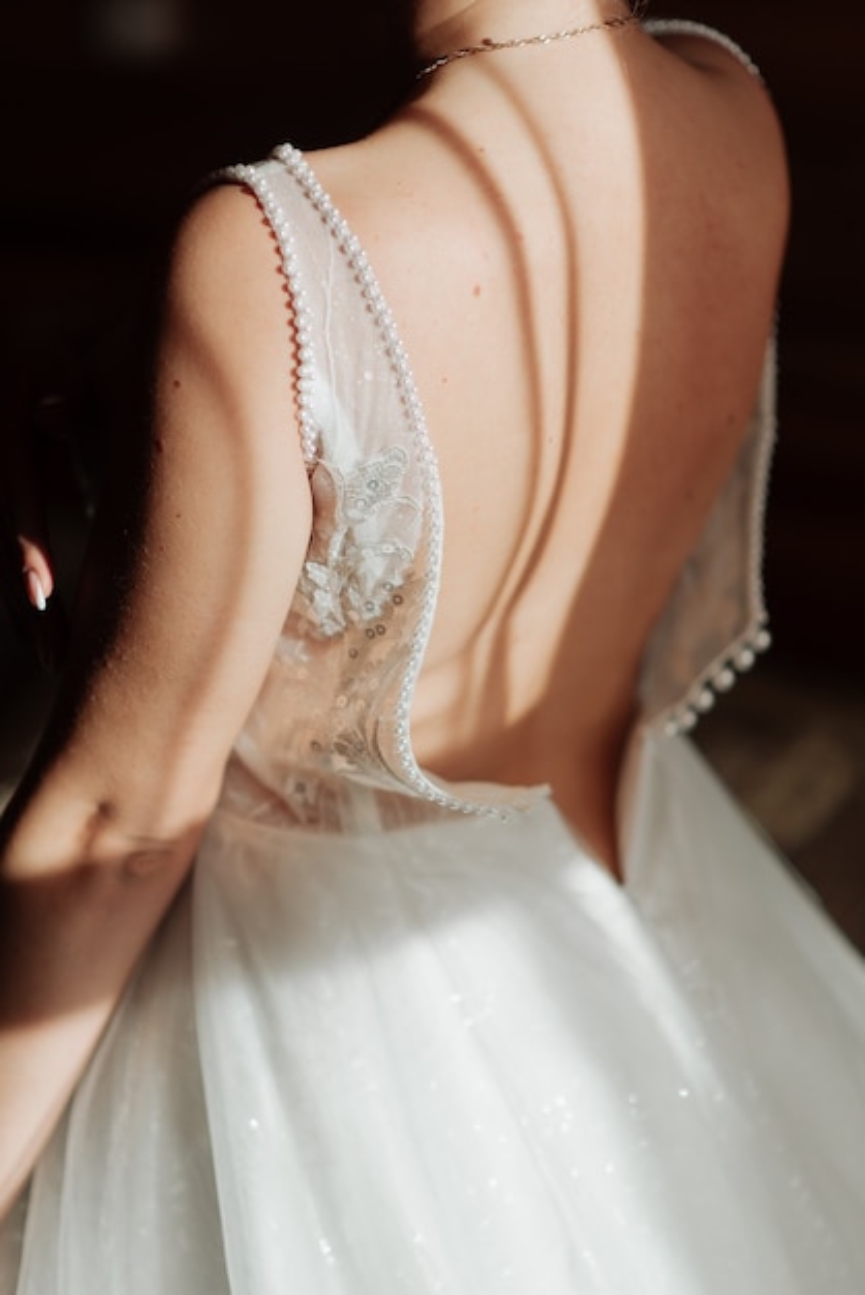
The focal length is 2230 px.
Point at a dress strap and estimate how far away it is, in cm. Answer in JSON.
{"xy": [294, 296], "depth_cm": 103.4}
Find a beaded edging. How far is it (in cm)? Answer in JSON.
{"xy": [427, 480], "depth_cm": 109.4}
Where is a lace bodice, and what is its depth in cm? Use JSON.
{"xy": [400, 555], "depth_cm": 112.1}
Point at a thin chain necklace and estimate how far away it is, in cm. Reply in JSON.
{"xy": [524, 42], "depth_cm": 110.6}
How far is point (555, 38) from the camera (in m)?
1.110
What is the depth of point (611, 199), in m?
1.119
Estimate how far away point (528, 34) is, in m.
1.107
